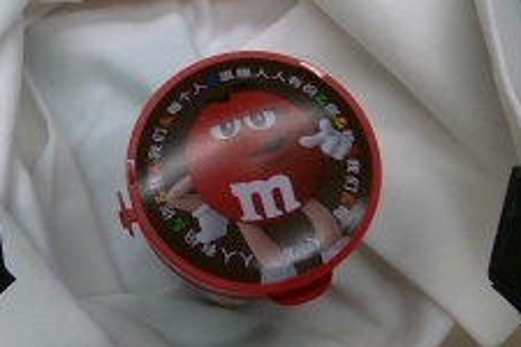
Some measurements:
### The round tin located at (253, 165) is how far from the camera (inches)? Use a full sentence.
The depth of the round tin located at (253, 165) is 5 in.

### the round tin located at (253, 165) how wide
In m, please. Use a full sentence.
A grasp on the round tin located at (253, 165) requires a jaw opening of about 0.06 m.

